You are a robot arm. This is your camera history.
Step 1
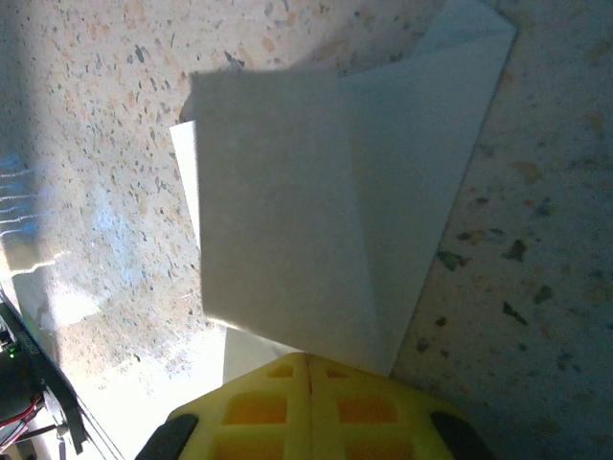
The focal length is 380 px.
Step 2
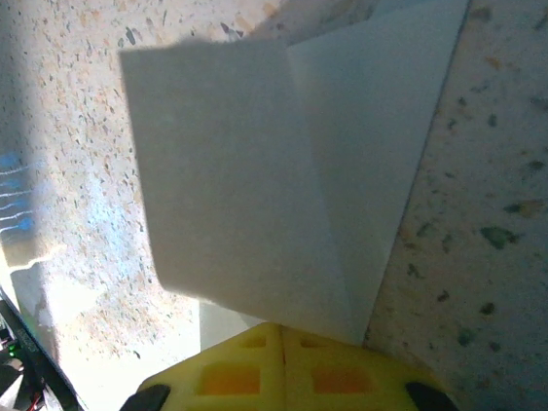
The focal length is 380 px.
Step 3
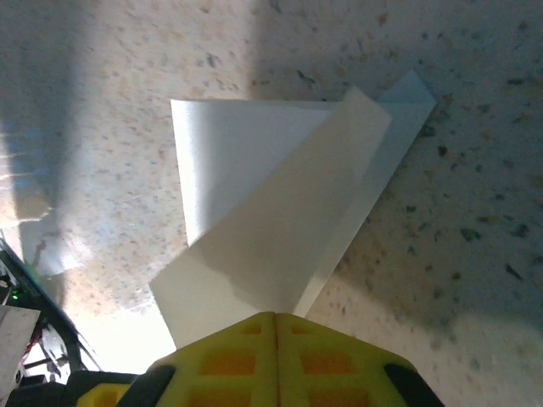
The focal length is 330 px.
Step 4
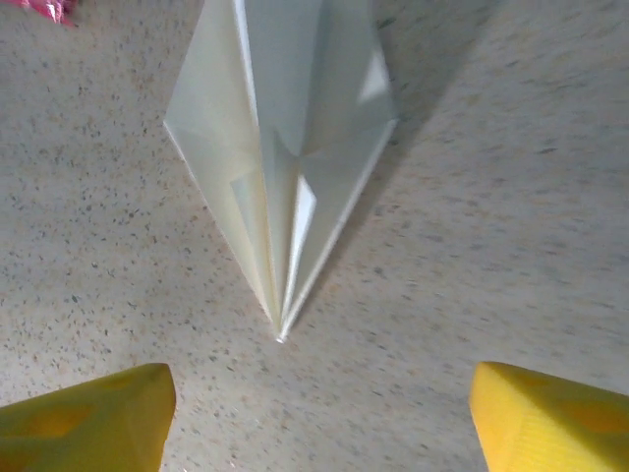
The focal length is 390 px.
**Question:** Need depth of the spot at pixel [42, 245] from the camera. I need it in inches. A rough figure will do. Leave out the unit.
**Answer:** 9

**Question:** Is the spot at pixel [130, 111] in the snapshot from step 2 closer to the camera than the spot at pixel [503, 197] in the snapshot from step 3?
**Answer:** Nope.

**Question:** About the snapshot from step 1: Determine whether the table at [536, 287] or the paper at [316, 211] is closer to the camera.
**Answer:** table

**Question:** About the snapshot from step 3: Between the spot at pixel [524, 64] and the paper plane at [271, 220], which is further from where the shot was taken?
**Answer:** paper plane at [271, 220]

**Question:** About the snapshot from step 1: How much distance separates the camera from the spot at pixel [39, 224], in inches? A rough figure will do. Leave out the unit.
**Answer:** 9

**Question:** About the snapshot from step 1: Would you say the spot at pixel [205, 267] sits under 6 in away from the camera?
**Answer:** Yep.

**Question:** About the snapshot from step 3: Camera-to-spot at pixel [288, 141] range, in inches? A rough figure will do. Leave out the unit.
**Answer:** 4

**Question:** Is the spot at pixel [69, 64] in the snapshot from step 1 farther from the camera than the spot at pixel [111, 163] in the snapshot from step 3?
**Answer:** Nope.

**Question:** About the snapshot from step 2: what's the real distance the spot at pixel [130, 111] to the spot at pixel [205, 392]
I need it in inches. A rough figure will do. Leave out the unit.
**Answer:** 3

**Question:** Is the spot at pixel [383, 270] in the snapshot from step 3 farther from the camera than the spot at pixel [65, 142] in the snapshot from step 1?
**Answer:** Nope.

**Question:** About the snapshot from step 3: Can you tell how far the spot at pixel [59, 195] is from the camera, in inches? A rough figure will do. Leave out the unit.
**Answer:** 10

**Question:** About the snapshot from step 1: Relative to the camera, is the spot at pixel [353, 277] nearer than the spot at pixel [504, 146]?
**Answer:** Nope.

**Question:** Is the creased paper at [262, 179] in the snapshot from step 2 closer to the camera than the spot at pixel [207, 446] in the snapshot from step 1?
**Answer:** Nope.

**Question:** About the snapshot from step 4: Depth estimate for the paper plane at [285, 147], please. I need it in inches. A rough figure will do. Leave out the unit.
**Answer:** 8

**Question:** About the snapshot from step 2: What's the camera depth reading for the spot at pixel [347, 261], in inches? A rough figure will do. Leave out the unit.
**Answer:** 3

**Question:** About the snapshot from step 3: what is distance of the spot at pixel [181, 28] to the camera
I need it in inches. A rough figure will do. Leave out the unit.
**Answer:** 5

